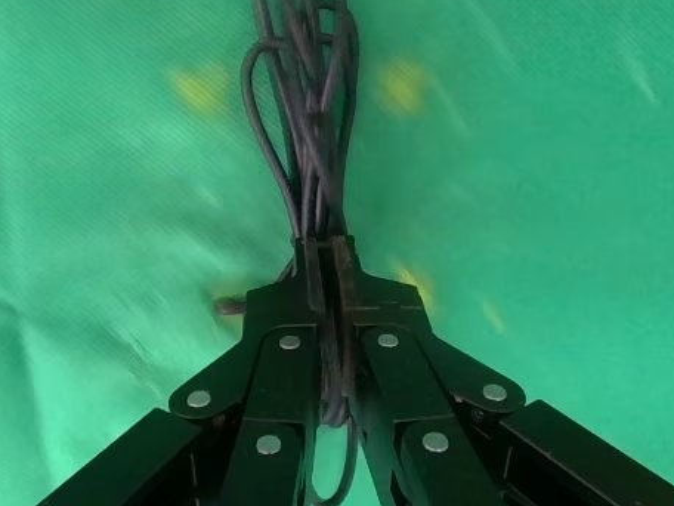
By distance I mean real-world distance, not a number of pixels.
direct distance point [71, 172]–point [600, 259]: 6.2 inches
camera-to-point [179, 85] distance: 6.5 inches
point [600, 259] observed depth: 8.0 inches
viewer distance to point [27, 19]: 6.1 inches
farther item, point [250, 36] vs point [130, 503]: Point [250, 36]
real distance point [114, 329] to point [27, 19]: 3.3 inches
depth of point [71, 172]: 6.4 inches
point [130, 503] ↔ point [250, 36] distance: 4.9 inches
